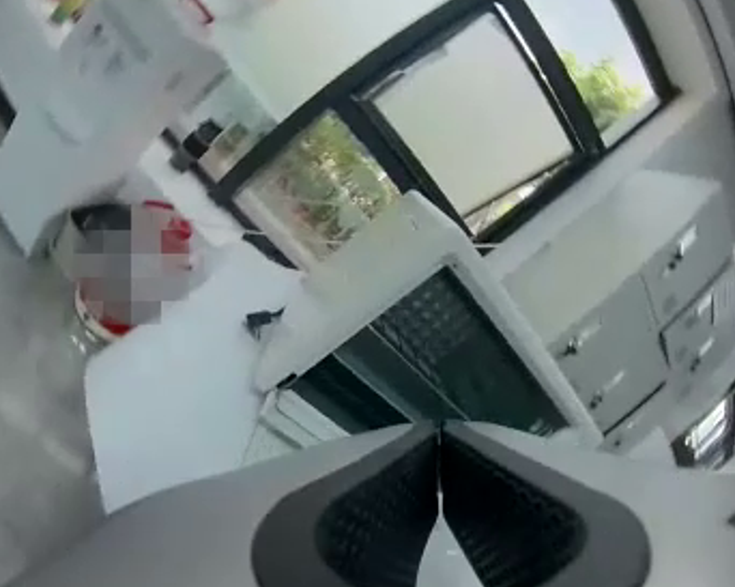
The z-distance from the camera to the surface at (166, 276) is 798 mm.
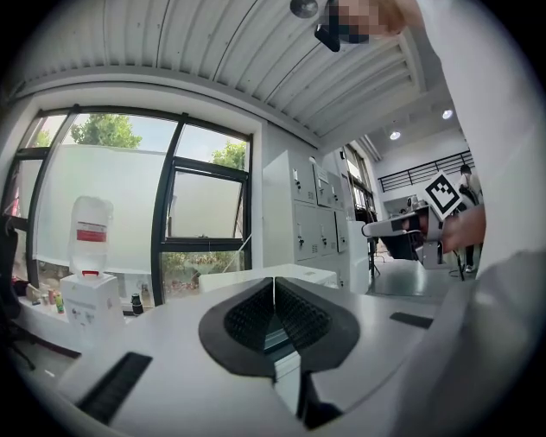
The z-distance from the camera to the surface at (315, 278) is 393 mm.
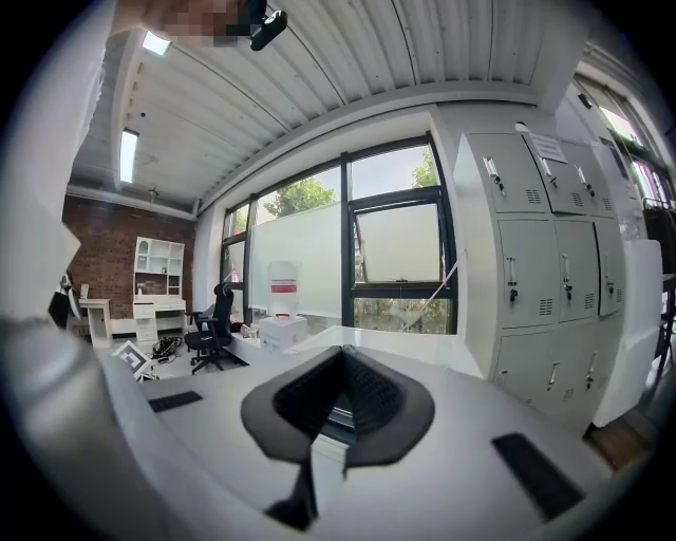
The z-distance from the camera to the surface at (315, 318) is 1763 mm.
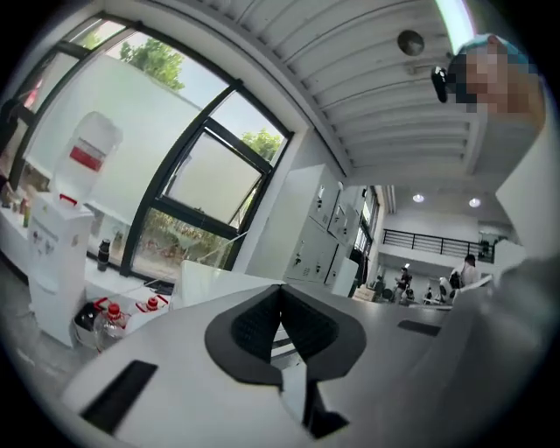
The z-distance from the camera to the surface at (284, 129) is 1600 mm.
